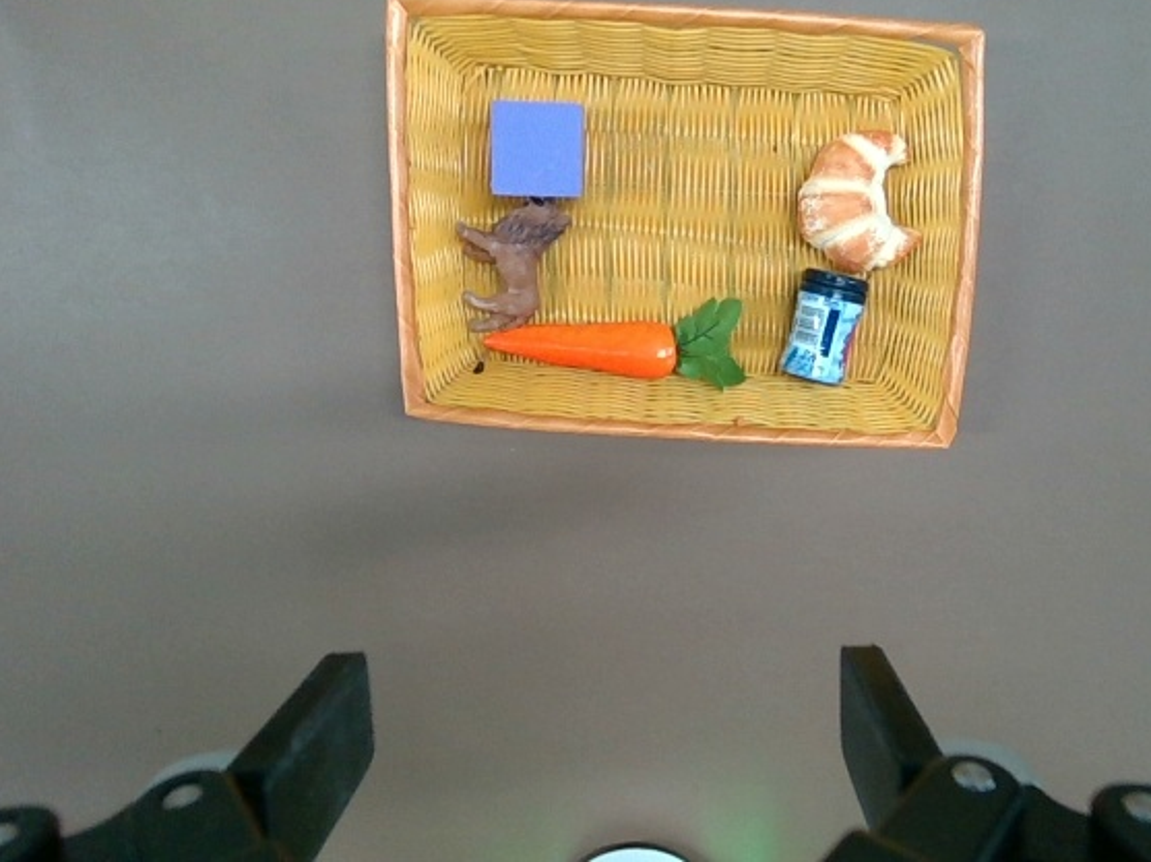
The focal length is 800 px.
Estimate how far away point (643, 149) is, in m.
0.585
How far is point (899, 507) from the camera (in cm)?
63.0
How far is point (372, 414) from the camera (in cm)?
61.7
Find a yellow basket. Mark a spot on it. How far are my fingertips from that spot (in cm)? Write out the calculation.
Where the fingertips would meet: pixel (609, 660), depth ≈ 16.4 cm
Yellow basket: pixel (420, 203), depth ≈ 54.5 cm
Ahead = object depth − fingertip depth = 54.5 − 16.4 = 38.1 cm
Right of the fingertips ≈ -15.4 cm
Down from the fingertips ≈ -17.3 cm
Straight-line distance = √(ahead² + right² + down²) = √(38.1² + (-15.4)² + (-17.3)²) = 44.6 cm
